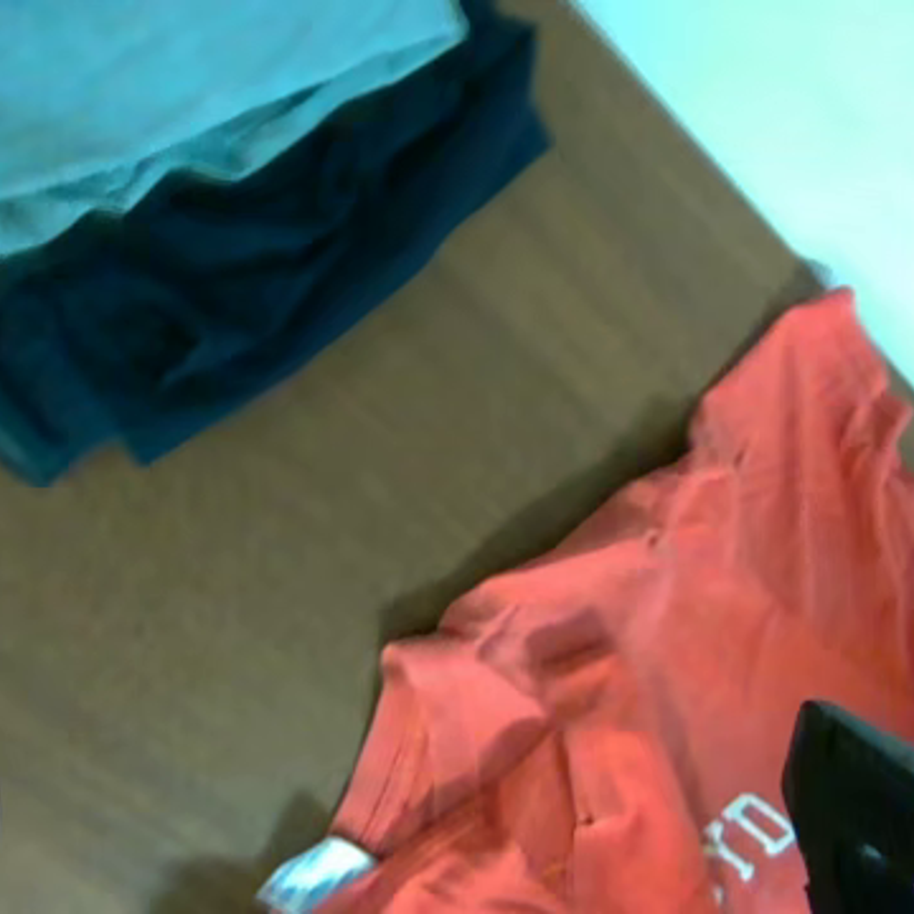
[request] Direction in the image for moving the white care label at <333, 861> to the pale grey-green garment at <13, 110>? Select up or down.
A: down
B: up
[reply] B
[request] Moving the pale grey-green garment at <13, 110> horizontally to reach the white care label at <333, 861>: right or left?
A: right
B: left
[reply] A
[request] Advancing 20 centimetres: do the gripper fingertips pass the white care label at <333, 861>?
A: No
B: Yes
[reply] B
